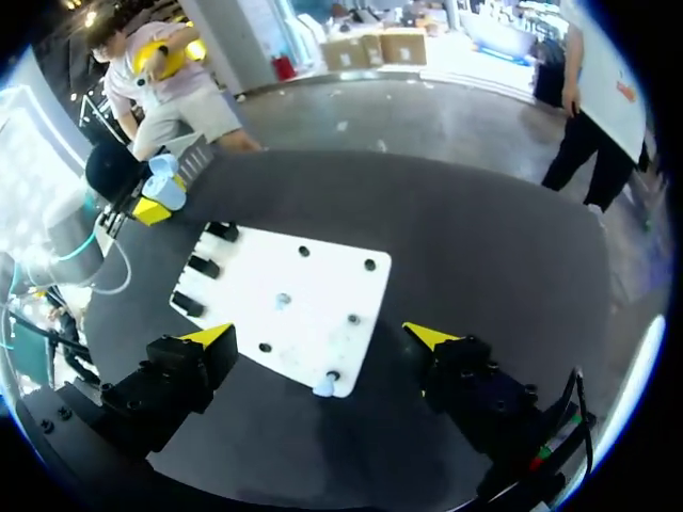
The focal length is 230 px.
Operator: What is the depth value of the earbud at column 322, row 387? I need it in mm. Answer in JSON.
Robot: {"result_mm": 165}
Operator: What is the depth value of point column 229, row 329? I need it in mm. Answer in JSON.
Robot: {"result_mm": 92}
Operator: What is the depth value of the board at column 321, row 300? I need it in mm. Answer in JSON.
Robot: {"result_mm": 237}
Operator: What is the depth value of point column 188, row 318? I need it in mm. Answer in JSON.
Robot: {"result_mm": 276}
